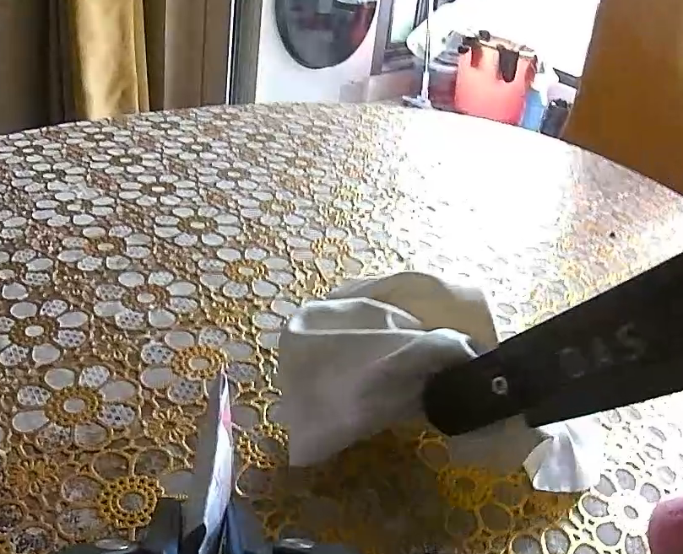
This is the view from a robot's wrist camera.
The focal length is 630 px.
**Between point (413, 182) and point (562, 184), what's the distance? Give it in meters. Format: JSON**
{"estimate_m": 0.134}

**I'd like the distance from the camera to point (349, 456). Give it in meters. Format: JSON**
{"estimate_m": 0.194}

**Say how far point (24, 492) is from point (454, 159). Give it in meters. Format: JSON**
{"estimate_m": 0.358}

**Where along the depth axis is point (413, 182), counting from the camera? Give it in meters. Format: JSON**
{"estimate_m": 0.389}

**How far is point (323, 527) from me, looking through this camera? Give it in meters. Format: JSON**
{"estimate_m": 0.171}

**distance from camera to point (562, 184)? Give it in meters. Format: JSON**
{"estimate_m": 0.447}

